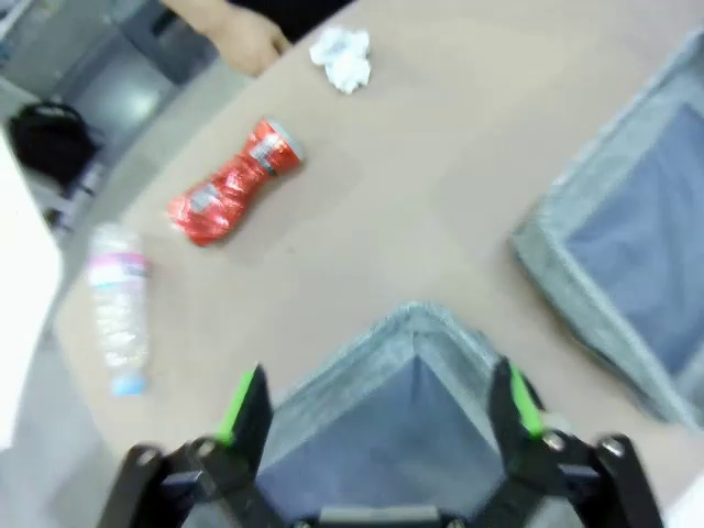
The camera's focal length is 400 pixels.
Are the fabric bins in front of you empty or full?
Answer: They look empty.
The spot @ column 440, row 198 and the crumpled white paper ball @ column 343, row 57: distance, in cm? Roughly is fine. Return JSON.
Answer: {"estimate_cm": 15}
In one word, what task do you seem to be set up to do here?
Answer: Sorting
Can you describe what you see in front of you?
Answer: A beige tabletop holds a crushed red can, a crumpled white wad, a clear plastic bottle with a blue cap and two grey fabric bins. Your black gripper fingers with green parts reach in from the bottom, over one of the bins. Someone's hand is at the far edge of the table, with a blurry room behind.
